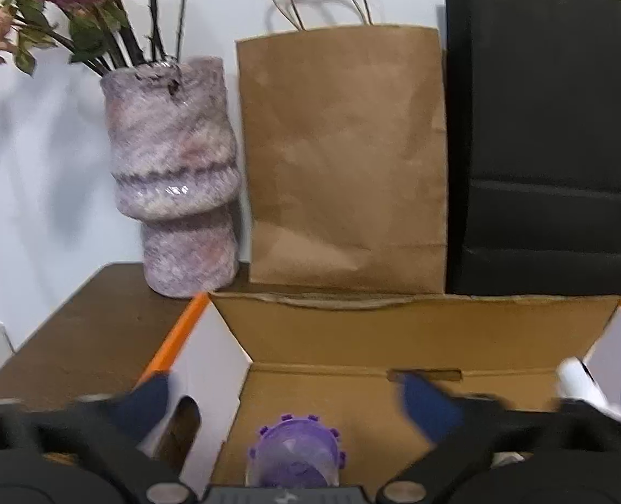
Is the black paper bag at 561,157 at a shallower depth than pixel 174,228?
Yes
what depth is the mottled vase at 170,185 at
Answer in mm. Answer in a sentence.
From where the picture was taken, the mottled vase at 170,185 is about 355mm away.
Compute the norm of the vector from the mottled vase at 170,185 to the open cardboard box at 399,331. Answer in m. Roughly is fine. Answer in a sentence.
Taking depth into account, the mottled vase at 170,185 and the open cardboard box at 399,331 are 0.24m apart.
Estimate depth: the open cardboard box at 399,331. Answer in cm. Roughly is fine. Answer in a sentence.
In this image, the depth of the open cardboard box at 399,331 is roughly 28cm.
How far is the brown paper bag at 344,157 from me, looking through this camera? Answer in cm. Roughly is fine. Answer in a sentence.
From the viewpoint of this photo, the brown paper bag at 344,157 is 39cm away.
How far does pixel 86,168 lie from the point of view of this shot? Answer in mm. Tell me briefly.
Pixel 86,168 sits 490mm from the camera.
